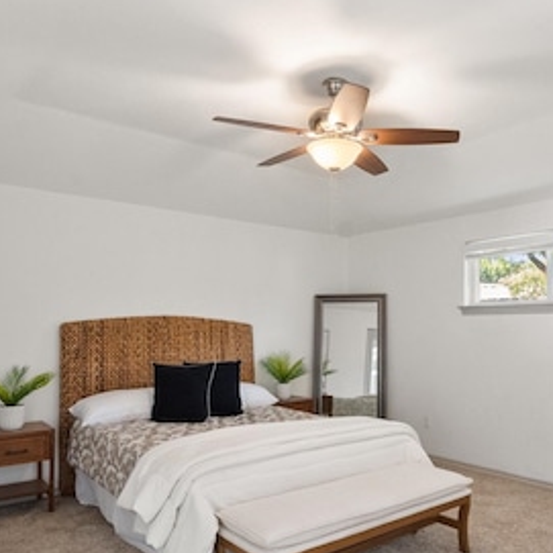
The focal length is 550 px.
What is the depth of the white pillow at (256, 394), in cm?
456.2
